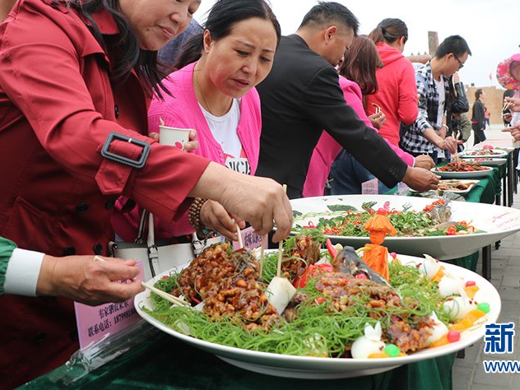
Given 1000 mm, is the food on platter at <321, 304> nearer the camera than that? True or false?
false
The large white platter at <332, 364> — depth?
46.7 in
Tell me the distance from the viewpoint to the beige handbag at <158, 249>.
66.4 in
